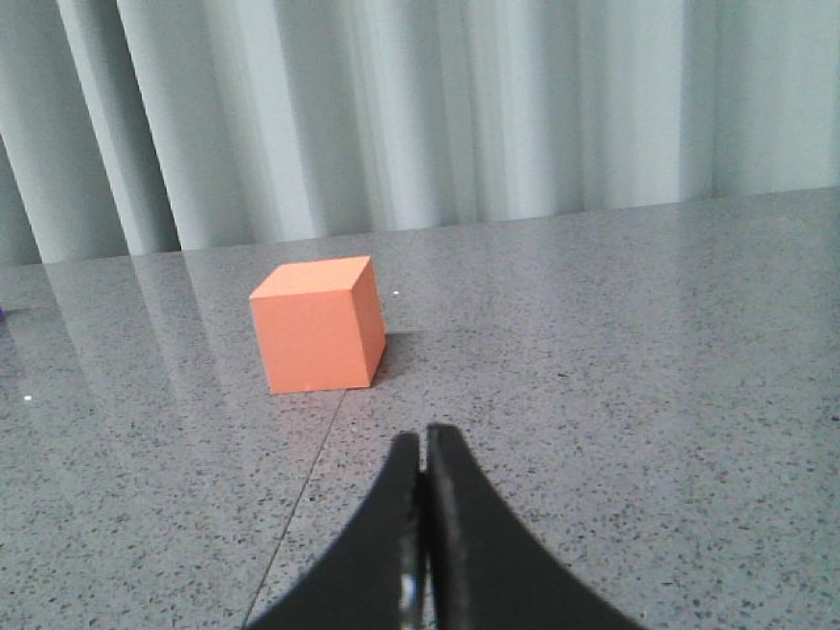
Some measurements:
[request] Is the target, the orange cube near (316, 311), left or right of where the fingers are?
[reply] left
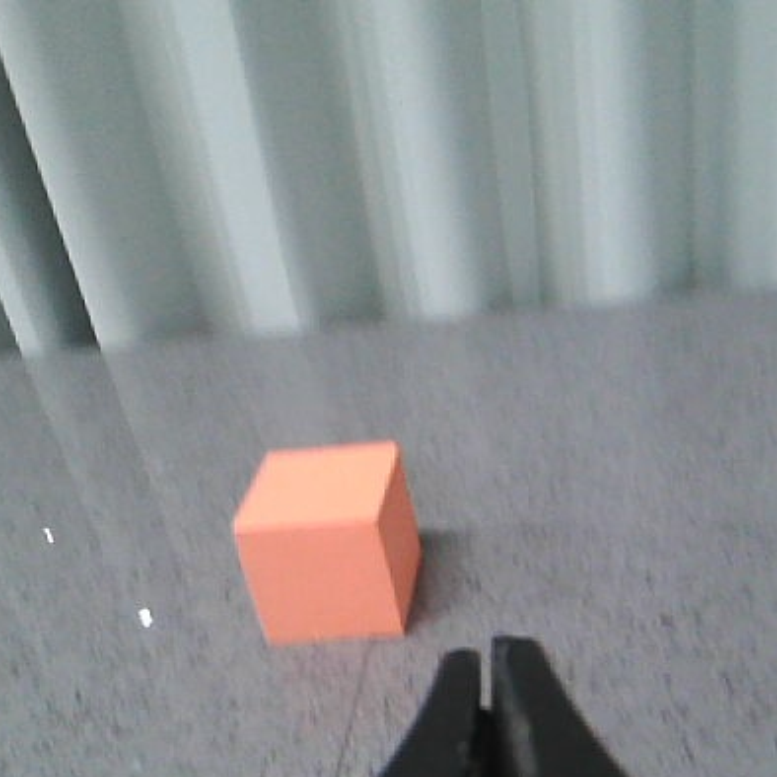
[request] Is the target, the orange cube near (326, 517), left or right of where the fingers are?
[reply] left
